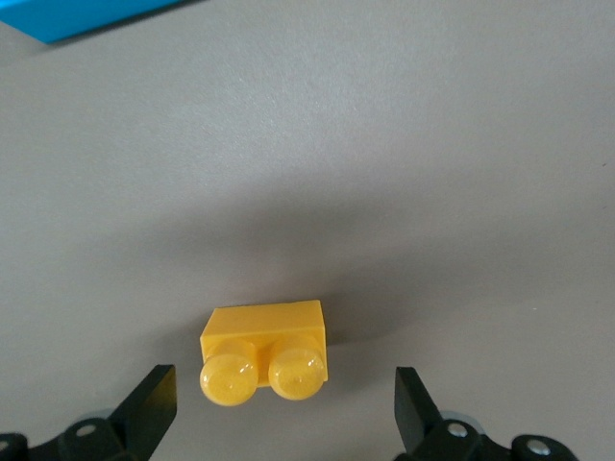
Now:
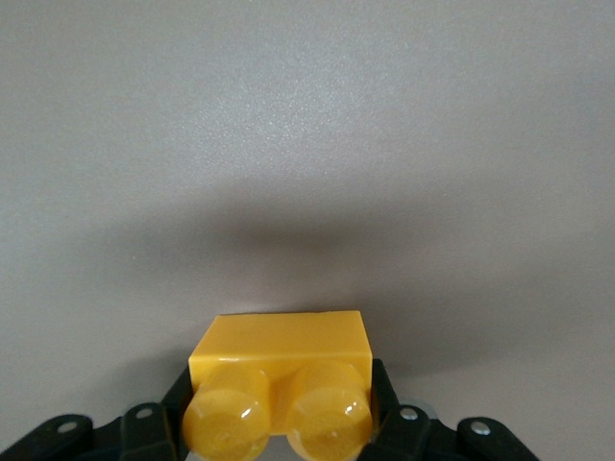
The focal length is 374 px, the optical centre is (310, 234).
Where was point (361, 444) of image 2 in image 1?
[319, 383]
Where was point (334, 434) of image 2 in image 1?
[300, 379]
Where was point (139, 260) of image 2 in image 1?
[163, 269]
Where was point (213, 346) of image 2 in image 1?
[216, 328]
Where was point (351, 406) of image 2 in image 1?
[311, 361]
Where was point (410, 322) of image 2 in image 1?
[363, 308]
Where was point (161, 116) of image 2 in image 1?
[177, 165]
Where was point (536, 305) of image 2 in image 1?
[455, 294]
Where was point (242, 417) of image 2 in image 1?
[240, 371]
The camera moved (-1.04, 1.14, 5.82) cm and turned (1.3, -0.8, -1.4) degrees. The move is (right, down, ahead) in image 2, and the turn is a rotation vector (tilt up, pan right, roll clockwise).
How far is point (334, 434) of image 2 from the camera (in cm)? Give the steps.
Match in image 1: (300, 379)
Lens distortion: small
Corrected for the turn = (300, 379) rotated by (-1.3, 0.8, 1.4) degrees = (301, 389)
Shift in y = 389 - 434 = -45 px
Pixels from centre = 389 - 234 = 155 px
Depth = (focal length * move down - pixels from centre * move ahead) / shift = (374 * 1.14 - 155 * 5.82) / (-45) = (426.36 - 902.1) / (-45) = -475.74 / (-45) = 10.6 cm
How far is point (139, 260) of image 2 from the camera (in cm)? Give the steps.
Match in image 1: (163, 269)
Lens distortion: small
Corrected for the turn = (163, 269) rotated by (-1.3, 0.8, 1.4) degrees = (168, 274)
Shift in x = 168 - 139 = 29 px
Pixels from centre = 168 - 310 = -142 px
Depth = (focal length * move right - pixels from centre * move ahead) / shift = (374 * (-1.04) - (-142) * 5.82) / 29 = (-388.96 - (-826.44)) / 29 = 437.48 / 29 = 15.1 cm
